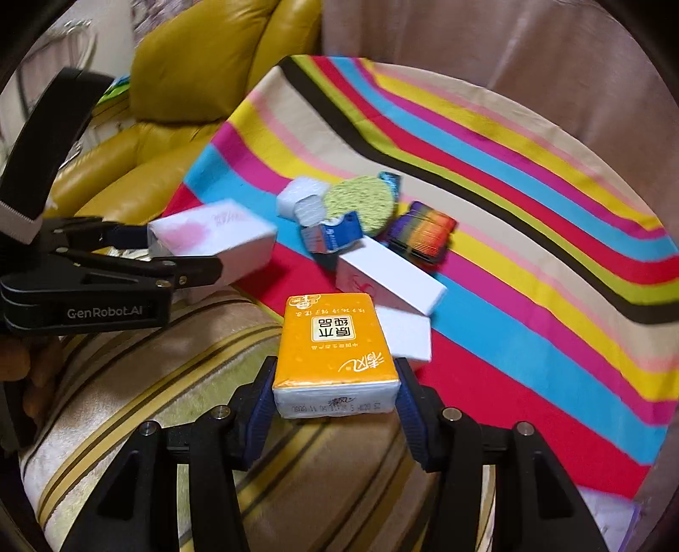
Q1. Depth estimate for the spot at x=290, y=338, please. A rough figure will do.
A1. 5 inches

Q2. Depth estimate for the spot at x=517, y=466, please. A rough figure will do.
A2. 2 inches

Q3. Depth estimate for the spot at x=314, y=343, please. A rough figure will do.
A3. 5 inches

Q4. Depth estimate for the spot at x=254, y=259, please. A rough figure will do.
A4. 8 inches

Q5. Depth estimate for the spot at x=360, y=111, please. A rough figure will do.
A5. 16 inches

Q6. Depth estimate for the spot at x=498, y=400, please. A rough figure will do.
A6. 7 inches

